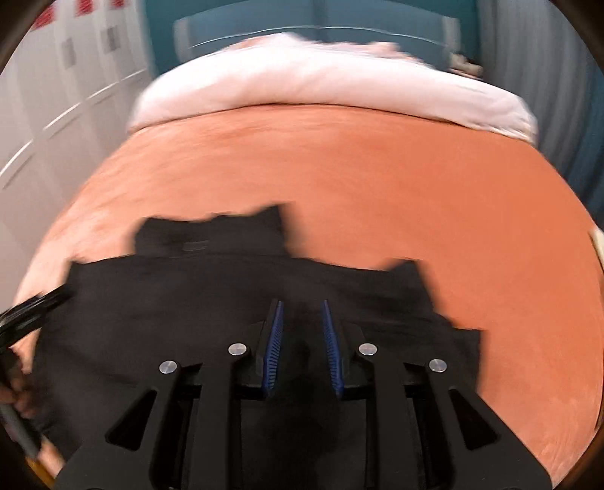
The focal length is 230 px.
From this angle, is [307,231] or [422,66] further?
[422,66]

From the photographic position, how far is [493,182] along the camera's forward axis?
1.184 feet

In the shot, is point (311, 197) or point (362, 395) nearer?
point (362, 395)

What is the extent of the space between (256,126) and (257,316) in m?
0.529

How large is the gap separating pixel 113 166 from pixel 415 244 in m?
0.816

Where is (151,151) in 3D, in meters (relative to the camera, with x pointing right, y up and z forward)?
(-0.438, 0.286, 0.528)

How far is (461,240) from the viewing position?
26.9 cm

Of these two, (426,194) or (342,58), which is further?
(342,58)

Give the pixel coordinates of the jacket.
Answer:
[188, 301]

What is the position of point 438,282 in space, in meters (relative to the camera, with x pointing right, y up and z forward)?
(0.157, -0.038, 0.234)

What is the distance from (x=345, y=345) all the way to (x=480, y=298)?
23.6 centimetres

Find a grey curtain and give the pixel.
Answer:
(547, 75)

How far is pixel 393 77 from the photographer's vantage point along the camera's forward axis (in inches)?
19.35

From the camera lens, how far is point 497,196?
33.1cm

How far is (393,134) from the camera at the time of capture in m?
0.472

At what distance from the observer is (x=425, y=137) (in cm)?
47.2

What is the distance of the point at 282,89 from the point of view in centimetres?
58.3

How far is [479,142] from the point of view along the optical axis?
1.593 feet

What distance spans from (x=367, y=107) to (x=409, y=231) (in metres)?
0.499

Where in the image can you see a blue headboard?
[339, 27]
